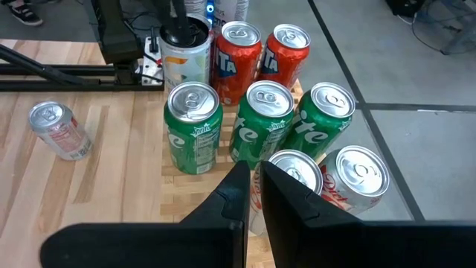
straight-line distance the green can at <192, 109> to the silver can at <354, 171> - 0.168 m
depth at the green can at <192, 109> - 0.243 m
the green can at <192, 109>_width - 0.056 m
